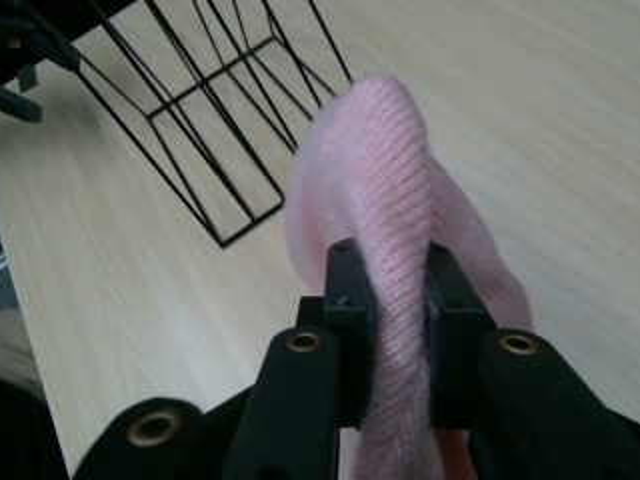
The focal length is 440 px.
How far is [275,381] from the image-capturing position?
61 millimetres

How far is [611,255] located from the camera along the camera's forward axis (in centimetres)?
27.8

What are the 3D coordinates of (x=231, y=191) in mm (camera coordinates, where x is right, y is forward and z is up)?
(-76, 379, 42)

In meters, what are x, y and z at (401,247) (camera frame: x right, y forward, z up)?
(0.016, 0.085, -0.001)

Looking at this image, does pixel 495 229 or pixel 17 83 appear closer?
pixel 495 229

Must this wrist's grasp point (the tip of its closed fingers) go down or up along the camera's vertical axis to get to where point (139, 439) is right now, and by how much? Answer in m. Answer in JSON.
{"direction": "down", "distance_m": 0.018}

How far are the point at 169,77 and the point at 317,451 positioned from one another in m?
0.490

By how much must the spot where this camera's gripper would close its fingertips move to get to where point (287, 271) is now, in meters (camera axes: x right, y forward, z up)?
(-0.039, 0.223, -0.017)

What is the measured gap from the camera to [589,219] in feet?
0.960

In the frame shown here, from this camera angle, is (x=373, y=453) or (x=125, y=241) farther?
(x=125, y=241)

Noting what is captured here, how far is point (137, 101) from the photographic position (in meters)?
0.466

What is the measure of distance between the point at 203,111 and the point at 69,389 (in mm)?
270

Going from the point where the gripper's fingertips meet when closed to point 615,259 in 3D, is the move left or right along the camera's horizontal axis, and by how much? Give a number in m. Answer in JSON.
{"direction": "right", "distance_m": 0.181}

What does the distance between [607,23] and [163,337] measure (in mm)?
450

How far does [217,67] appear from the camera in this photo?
0.456 metres

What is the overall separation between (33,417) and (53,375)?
0.114 metres

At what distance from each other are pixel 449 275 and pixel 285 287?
0.822 ft

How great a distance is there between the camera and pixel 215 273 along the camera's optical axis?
0.350 meters

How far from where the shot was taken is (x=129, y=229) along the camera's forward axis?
1.287 ft

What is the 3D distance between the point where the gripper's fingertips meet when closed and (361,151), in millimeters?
32

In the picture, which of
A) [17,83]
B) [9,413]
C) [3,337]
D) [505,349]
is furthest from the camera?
[17,83]

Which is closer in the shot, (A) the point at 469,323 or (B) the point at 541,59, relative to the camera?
(A) the point at 469,323

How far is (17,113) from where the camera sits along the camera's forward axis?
38.3 cm

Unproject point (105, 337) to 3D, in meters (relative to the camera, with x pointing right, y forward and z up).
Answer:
(-0.169, 0.350, -0.076)

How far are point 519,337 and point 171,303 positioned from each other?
0.318 meters

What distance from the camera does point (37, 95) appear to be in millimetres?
517

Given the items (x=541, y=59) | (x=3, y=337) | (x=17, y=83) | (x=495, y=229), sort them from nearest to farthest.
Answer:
(x=495, y=229) < (x=541, y=59) < (x=3, y=337) < (x=17, y=83)
